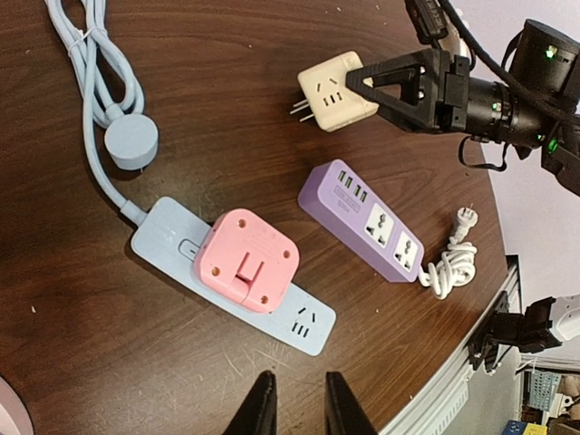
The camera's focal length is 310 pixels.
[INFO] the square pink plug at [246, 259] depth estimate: 198mm
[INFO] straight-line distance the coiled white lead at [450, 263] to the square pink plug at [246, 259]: 303mm
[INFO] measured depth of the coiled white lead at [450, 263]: 378mm
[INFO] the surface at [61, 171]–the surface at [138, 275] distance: 95mm
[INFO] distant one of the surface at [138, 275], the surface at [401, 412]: The surface at [401, 412]
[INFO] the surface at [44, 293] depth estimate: 157mm
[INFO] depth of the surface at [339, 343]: 289mm
